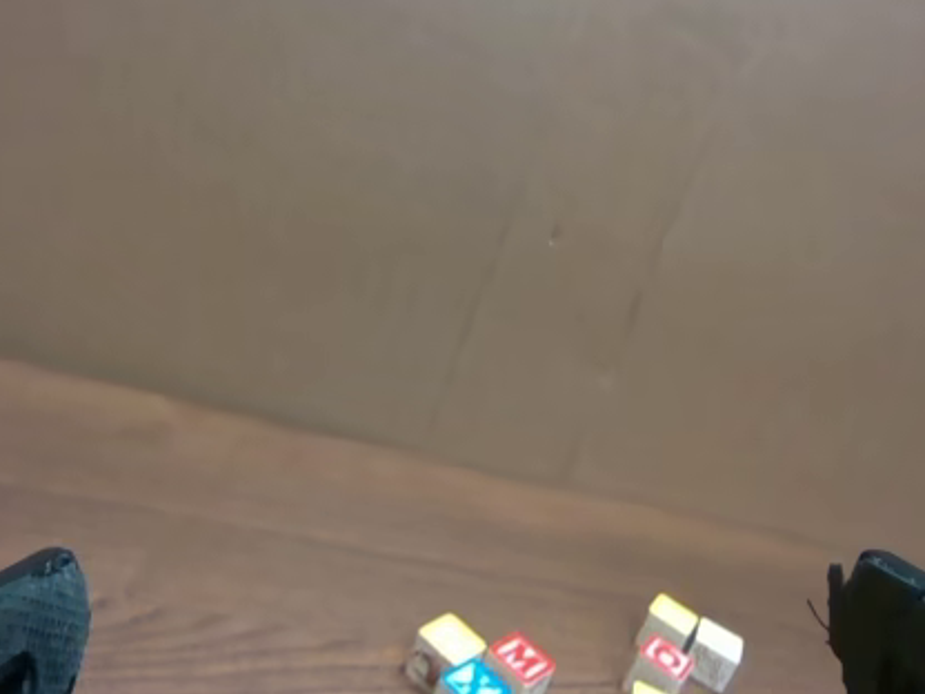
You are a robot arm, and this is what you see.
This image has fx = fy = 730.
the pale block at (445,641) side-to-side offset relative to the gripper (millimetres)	4 to the left
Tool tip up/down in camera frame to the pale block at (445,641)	down
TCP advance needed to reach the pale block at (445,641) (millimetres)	214
